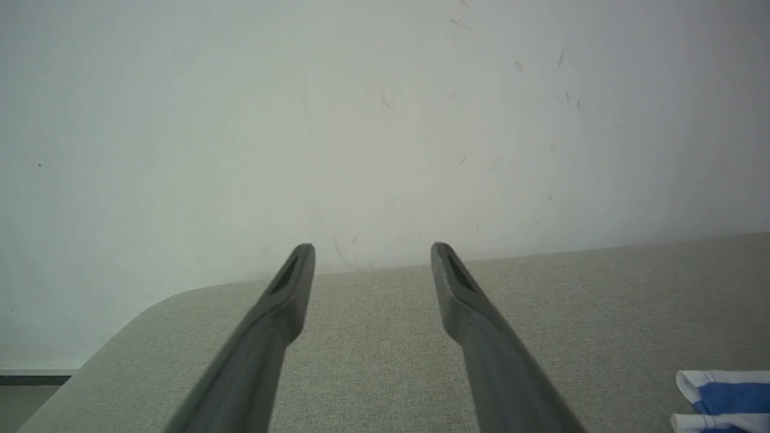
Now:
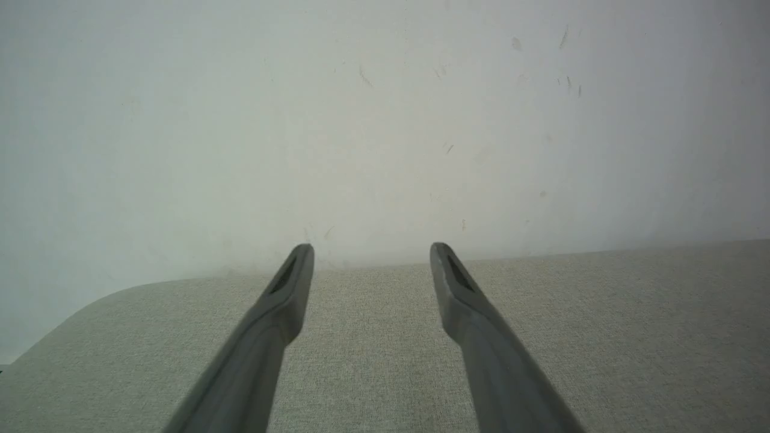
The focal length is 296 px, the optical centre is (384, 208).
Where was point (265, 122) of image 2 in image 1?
[301, 144]
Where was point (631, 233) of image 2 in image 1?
[637, 232]
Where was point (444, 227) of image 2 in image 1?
[459, 230]
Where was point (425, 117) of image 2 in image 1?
[439, 133]
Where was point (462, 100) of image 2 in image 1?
[473, 117]
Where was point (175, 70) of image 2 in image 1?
[225, 102]
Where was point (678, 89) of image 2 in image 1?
[671, 97]
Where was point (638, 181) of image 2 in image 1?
[640, 182]
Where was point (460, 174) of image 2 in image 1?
[473, 182]
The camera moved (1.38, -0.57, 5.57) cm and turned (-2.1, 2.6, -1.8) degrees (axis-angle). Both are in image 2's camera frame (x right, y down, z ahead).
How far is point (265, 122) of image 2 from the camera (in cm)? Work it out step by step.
Same point in image 1: (301, 144)
Lens distortion: small
With the camera's turn undone = (301, 144) rotated by (2.1, -2.6, 1.8) degrees = (288, 129)
Parallax in x = 288 - 265 = 23 px
Pixels from centre = 288 - 384 = -96 px
Depth = (focal length · move right - pixels from centre · move ahead) / parallax = (296 · 1.38 - (-96) · 5.57) / 23 = (408.48 - (-534.72)) / 23 = 943.2 / 23 = 41.0 cm
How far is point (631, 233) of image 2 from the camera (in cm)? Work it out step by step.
Same point in image 1: (637, 232)
Lens distortion: too large to triangulate
Depth by eye ≈ 52.1 cm
